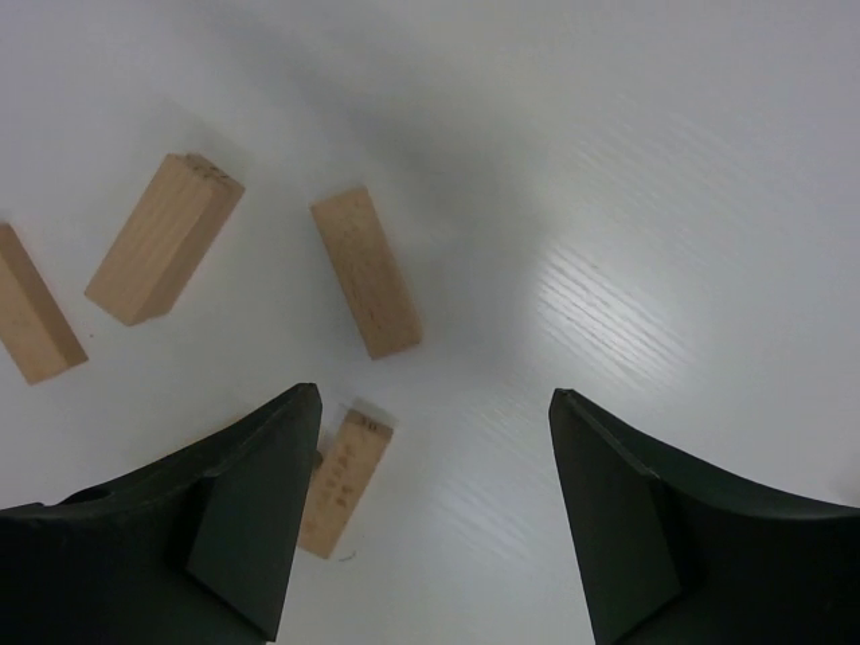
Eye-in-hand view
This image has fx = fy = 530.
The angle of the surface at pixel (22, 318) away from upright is 89°.
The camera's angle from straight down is 13°.
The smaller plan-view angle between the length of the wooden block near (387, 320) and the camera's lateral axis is 69°.
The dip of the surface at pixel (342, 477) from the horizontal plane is 1°.
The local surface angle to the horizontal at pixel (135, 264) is 4°.
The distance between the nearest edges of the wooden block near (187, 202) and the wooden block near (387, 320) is 33mm.
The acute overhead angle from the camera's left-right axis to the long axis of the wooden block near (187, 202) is 52°.
